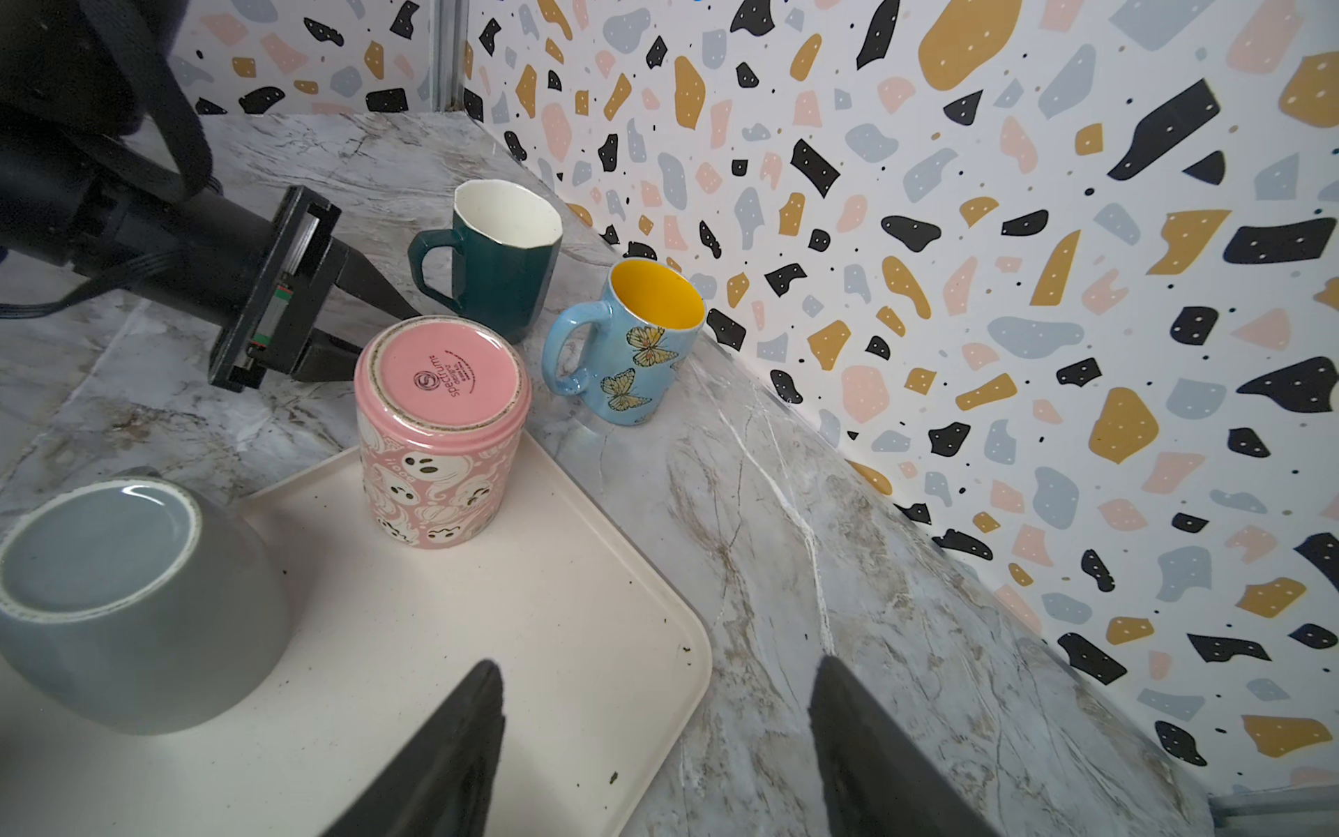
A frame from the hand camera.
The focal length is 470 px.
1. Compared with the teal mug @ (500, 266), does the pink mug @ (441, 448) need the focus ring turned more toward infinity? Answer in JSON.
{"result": "no"}
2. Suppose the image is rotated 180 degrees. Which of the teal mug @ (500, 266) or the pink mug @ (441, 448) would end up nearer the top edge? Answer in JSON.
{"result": "the pink mug"}
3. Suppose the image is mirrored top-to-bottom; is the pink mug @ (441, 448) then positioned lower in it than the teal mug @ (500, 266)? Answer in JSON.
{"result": "no"}
